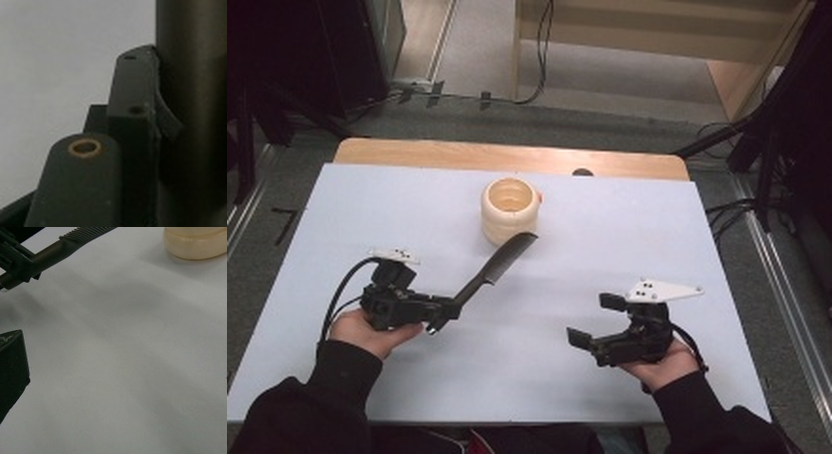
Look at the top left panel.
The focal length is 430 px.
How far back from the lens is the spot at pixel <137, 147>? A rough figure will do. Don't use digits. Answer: three inches
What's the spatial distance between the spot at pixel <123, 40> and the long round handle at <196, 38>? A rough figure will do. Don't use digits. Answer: four inches
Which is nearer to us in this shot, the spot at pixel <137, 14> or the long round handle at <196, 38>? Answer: the long round handle at <196, 38>
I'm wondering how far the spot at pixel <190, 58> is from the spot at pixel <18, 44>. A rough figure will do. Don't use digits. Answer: four inches
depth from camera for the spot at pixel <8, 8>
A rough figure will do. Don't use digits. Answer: seven inches
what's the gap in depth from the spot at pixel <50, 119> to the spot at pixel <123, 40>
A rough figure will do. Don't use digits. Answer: one inch
